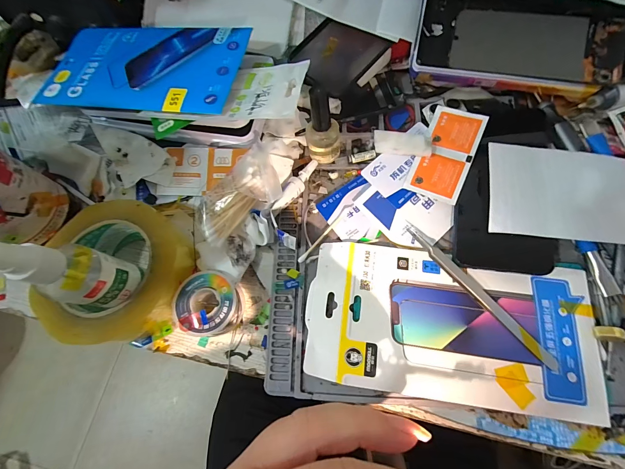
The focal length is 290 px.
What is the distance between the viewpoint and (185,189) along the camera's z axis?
11.52 inches

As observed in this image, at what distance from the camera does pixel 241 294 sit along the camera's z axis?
0.896ft

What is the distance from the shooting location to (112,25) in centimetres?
33.5

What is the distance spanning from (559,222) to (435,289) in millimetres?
113

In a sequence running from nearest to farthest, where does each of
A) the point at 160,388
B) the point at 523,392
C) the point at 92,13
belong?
the point at 523,392 → the point at 92,13 → the point at 160,388

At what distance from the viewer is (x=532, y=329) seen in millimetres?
236

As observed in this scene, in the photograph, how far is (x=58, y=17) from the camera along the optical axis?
0.35 metres

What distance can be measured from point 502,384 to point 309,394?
153 millimetres

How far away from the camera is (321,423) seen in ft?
0.35

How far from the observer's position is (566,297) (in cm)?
24.5

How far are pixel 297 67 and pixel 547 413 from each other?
0.35 metres

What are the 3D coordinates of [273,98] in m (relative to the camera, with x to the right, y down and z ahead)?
(-0.034, -0.119, 0.252)

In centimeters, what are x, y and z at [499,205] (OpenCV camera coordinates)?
(15.9, -2.5, 24.4)

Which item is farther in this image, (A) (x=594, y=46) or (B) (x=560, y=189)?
(A) (x=594, y=46)

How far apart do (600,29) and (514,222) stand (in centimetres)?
22.0

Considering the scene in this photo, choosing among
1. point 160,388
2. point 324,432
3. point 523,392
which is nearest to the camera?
point 324,432

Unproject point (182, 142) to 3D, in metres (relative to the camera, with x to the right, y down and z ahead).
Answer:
(-0.140, -0.099, 0.309)

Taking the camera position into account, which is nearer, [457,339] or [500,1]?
[457,339]

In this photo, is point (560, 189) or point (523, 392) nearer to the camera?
point (523, 392)

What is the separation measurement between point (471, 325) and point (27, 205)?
395 millimetres

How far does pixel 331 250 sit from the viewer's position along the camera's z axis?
0.894 feet

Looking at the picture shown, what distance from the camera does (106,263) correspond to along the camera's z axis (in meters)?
0.21

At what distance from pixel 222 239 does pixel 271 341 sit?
0.332ft
